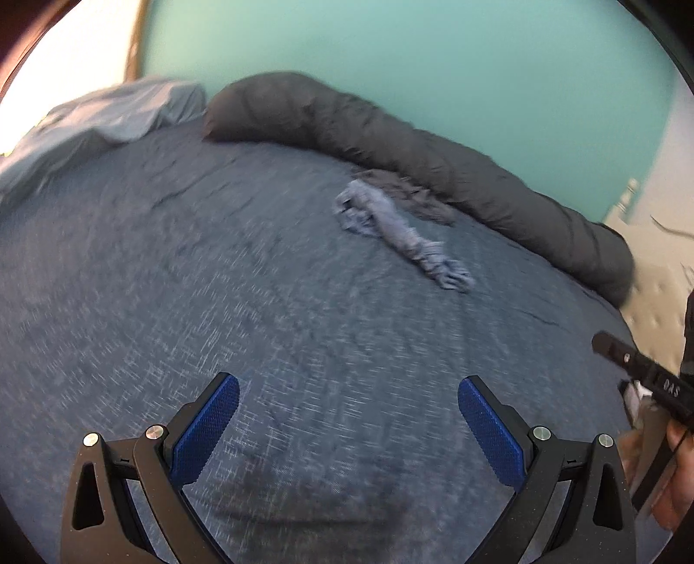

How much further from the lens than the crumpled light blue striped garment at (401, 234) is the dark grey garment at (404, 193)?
8.0 in

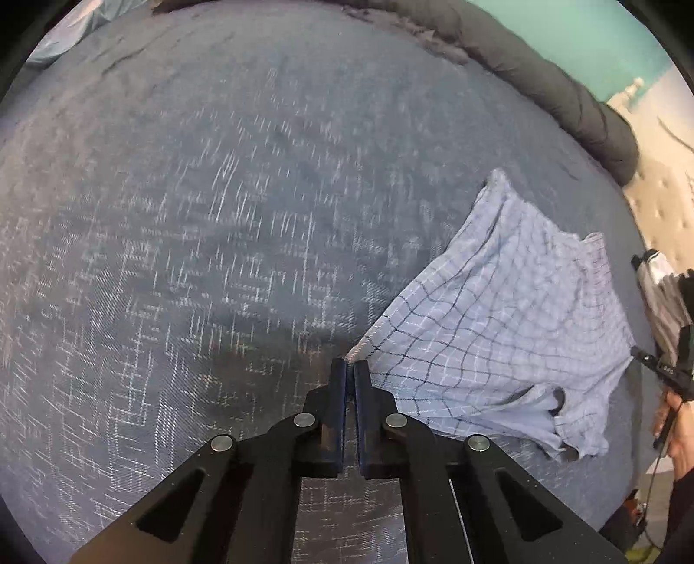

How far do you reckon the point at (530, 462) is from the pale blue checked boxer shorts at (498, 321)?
4.5 in

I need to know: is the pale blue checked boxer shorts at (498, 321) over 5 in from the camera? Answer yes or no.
yes

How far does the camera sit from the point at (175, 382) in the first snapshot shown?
8.2 in

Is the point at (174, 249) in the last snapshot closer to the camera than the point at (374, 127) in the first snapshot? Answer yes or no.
yes

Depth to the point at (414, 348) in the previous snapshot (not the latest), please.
13.1 in

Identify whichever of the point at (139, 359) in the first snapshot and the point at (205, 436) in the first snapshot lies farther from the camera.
the point at (139, 359) in the first snapshot

